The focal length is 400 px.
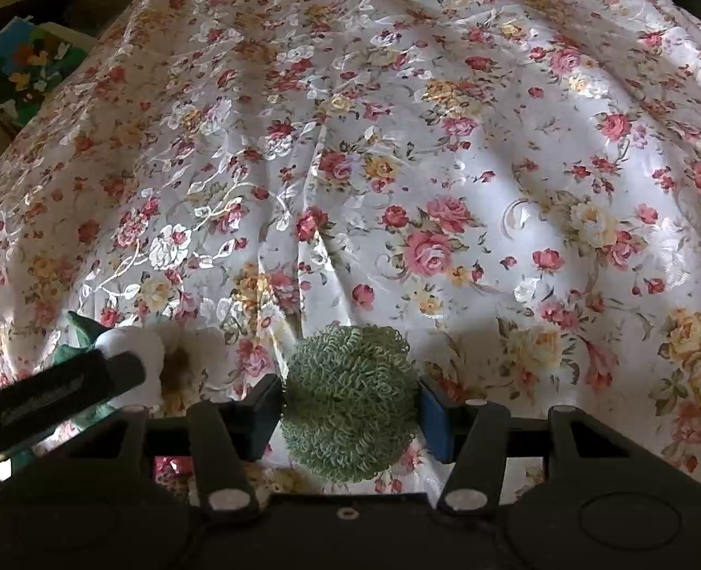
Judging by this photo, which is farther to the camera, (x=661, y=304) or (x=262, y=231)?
(x=262, y=231)

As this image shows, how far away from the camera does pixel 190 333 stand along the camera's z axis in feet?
0.809

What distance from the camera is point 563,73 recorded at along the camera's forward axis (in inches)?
9.59

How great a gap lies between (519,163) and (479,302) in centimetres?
9.3

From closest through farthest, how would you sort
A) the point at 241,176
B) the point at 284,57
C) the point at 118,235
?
the point at 241,176 < the point at 118,235 < the point at 284,57

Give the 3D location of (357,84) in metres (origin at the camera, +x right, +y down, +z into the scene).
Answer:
(0.006, -0.168, 0.310)

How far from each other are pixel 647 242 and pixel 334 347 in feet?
0.576

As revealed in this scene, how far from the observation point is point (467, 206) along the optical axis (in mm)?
223

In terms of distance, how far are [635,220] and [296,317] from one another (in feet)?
0.656

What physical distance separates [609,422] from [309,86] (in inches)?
13.35

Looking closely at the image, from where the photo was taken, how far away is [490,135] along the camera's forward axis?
0.238 meters

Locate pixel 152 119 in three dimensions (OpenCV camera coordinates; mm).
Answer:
(-224, -187, 389)

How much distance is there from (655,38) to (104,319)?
1.856 ft

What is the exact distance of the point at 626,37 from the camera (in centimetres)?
26.8

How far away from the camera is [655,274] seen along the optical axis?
0.539 feet

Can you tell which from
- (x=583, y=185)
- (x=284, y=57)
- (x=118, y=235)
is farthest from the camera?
(x=284, y=57)

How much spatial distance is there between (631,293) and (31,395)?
270mm

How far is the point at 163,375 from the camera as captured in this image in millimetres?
242

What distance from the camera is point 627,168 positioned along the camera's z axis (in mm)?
193

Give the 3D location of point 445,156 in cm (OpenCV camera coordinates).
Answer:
(6.1, -8.2, 24.5)

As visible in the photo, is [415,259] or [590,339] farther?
[415,259]

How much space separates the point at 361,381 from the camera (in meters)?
0.119
